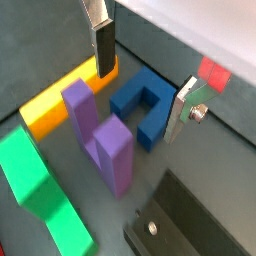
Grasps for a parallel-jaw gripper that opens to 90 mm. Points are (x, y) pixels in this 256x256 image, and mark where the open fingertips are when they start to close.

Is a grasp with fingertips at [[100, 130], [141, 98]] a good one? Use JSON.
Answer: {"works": false, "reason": "slips"}

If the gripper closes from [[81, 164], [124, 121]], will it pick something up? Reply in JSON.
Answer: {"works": true}

